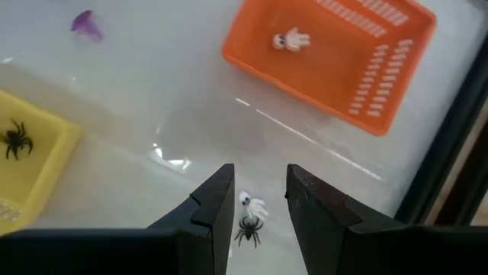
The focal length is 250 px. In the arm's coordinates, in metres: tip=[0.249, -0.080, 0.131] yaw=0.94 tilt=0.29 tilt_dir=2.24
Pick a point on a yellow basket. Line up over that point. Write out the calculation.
Yellow basket: at (29, 174)
Spot straight below the gripper: (242, 143)
Error right in the image ~ -0.194 m
Error up in the image ~ -0.026 m
Image right, in the arm's axes = (cos(yaw), sin(yaw)) = (cos(0.94), sin(0.94)) = (0.590, 0.808)
Image up, in the arm's axes = (-sin(yaw), cos(yaw)) = (-0.808, 0.590)
Move = error right * image right + error up * image up = -0.194 * (0.590, 0.808) + (-0.026) * (-0.808, 0.590) = (-0.093, -0.172) m
New position = tip + move = (0.249, -0.080) + (-0.093, -0.172) = (0.156, -0.252) m
Distance to move = sqrt((-0.093)**2 + (-0.172)**2) = 0.196 m
Lined up already (within 0.02 m)? 0.196 >= 0.02, so no
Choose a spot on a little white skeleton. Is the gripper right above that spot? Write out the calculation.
Little white skeleton: at (293, 40)
Spot straight below the gripper: (242, 143)
Error right in the image ~ 0.048 m
Error up in the image ~ 0.099 m
Image right, in the arm's axes = (cos(yaw), sin(yaw)) = (cos(0.94), sin(0.94)) = (0.590, 0.808)
Image up, in the arm's axes = (-sin(yaw), cos(yaw)) = (-0.808, 0.590)
Move = error right * image right + error up * image up = 0.048 * (0.590, 0.808) + 0.099 * (-0.808, 0.590) = (-0.052, 0.097) m
New position = tip + move = (0.249, -0.080) + (-0.052, 0.097) = (0.197, 0.017) m
Distance to move = sqrt((-0.052)**2 + 0.097**2) = 0.110 m
Lined up (within 0.02 m)? 0.110 >= 0.02, so no
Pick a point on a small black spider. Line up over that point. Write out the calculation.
Small black spider: at (249, 228)
Spot straight below the gripper: (242, 143)
Error right in the image ~ 0.008 m
Error up in the image ~ -0.089 m
Image right, in the arm's axes = (cos(yaw), sin(yaw)) = (cos(0.94), sin(0.94)) = (0.590, 0.808)
Image up, in the arm's axes = (-sin(yaw), cos(yaw)) = (-0.808, 0.590)
Move = error right * image right + error up * image up = 0.008 * (0.590, 0.808) + (-0.089) * (-0.808, 0.590) = (0.077, -0.046) m
New position = tip + move = (0.249, -0.080) + (0.077, -0.046) = (0.326, -0.126) m
Distance to move = sqrt(0.077**2 + (-0.046)**2) = 0.090 m
Lined up already (within 0.02 m)? 0.090 >= 0.02, so no
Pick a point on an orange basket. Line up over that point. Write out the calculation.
Orange basket: at (348, 73)
Spot straight below the gripper: (242, 143)
Error right in the image ~ 0.110 m
Error up in the image ~ 0.072 m
Image right, in the arm's axes = (cos(yaw), sin(yaw)) = (cos(0.94), sin(0.94)) = (0.590, 0.808)
Image up, in the arm's axes = (-sin(yaw), cos(yaw)) = (-0.808, 0.590)
Move = error right * image right + error up * image up = 0.110 * (0.590, 0.808) + 0.072 * (-0.808, 0.590) = (0.007, 0.131) m
New position = tip + move = (0.249, -0.080) + (0.007, 0.131) = (0.256, 0.051) m
Distance to move = sqrt(0.007**2 + 0.131**2) = 0.131 m
Lined up already (within 0.02 m)? 0.131 >= 0.02, so no
